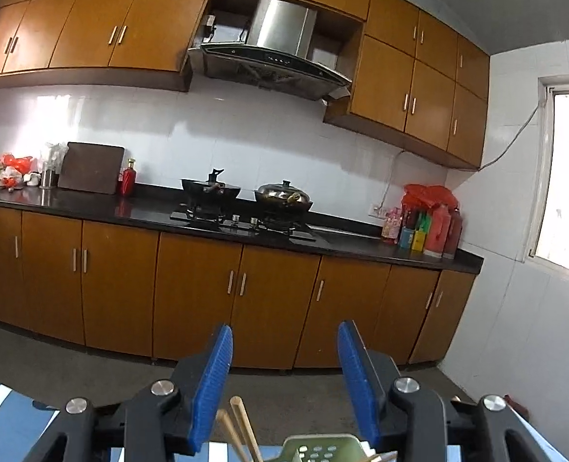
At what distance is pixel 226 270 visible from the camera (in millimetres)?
1346

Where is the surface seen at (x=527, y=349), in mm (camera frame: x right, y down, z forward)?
(1414, 657, 1219)

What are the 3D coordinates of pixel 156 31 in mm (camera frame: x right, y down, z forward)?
(-662, -1054, 1210)

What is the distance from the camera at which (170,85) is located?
59.82 inches

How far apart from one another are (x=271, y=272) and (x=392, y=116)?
44.57 inches

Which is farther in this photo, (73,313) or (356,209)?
(356,209)

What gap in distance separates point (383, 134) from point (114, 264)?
67.56 inches

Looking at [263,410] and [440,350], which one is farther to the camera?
[440,350]

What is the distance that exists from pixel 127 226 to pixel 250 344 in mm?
832

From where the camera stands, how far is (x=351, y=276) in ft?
4.937

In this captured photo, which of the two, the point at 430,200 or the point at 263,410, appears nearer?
the point at 263,410

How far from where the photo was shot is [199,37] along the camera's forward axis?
1435 millimetres

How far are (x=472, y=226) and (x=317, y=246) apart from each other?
127.1 cm

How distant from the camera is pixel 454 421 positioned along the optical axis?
59mm

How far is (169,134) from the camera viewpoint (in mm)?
1688

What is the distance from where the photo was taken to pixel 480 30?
151.1cm

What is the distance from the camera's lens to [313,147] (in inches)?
75.25

